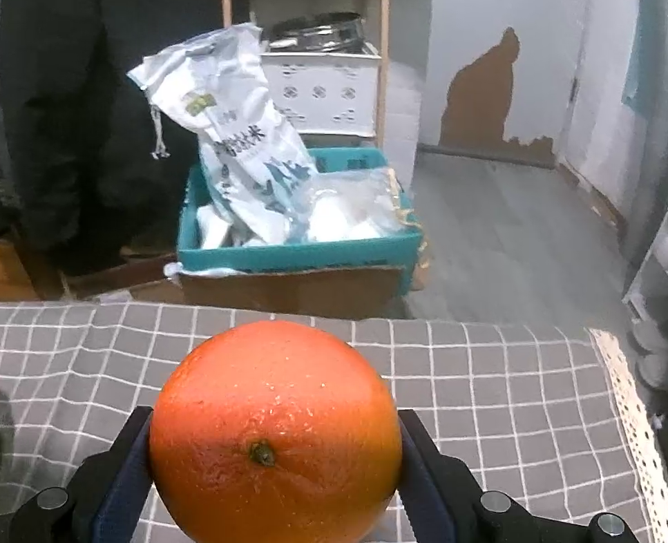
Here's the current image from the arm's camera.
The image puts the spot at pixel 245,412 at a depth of 8.3 centimetres.
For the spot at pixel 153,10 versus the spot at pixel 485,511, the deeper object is the spot at pixel 153,10.
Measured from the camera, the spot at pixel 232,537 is 7.6 centimetres away.
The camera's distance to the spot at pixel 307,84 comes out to 73.6 centimetres.
